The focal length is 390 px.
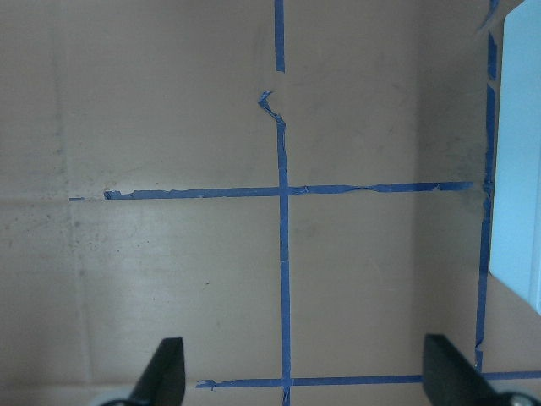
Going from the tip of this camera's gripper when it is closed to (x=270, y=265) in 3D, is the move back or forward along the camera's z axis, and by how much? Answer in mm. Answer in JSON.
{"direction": "forward", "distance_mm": 311}

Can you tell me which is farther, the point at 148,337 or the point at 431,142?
the point at 148,337

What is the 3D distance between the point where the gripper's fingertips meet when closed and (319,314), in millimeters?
332

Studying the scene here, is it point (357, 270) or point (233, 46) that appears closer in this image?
point (233, 46)

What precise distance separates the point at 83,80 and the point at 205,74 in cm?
13.9

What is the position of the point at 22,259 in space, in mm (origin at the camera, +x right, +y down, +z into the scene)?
(-306, 71, 470)

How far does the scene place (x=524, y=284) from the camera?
400mm

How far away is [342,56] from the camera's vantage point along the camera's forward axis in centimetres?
43.6

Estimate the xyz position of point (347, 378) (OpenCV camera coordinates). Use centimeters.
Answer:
(9.0, 22.5, 49.3)

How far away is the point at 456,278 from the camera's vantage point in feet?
1.549

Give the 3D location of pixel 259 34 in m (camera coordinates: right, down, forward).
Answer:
(-0.018, -0.184, 0.433)

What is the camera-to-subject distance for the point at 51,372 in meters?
0.491

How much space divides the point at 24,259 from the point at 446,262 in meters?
0.509

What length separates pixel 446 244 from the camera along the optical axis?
46.6 centimetres

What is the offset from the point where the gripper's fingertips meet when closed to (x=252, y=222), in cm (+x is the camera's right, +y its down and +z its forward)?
(-3.9, -3.3, 30.3)

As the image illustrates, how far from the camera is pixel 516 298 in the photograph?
1.560 feet

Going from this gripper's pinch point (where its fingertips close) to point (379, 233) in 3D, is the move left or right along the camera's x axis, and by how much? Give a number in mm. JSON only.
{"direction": "right", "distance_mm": 112}

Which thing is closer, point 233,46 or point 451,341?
point 233,46

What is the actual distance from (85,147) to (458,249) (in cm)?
45.5

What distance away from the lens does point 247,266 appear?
471 millimetres

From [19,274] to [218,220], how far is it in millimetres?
253

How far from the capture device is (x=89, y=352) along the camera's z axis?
48.7cm

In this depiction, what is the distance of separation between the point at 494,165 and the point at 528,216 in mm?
83

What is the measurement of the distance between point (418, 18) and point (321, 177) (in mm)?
204

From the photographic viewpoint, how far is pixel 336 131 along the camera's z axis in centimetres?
44.8
